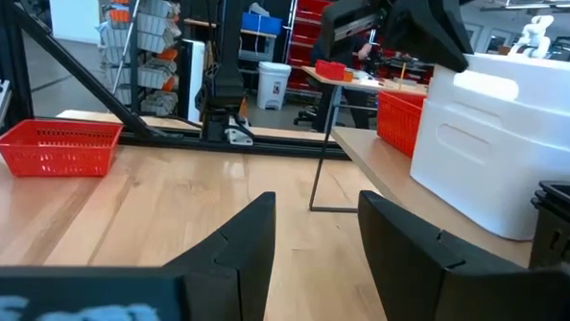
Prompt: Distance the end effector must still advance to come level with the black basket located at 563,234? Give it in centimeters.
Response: 5.3

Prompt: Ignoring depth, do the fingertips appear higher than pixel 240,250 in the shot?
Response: yes

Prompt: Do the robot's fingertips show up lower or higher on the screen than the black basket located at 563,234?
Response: higher

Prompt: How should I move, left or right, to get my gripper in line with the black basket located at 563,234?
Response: right

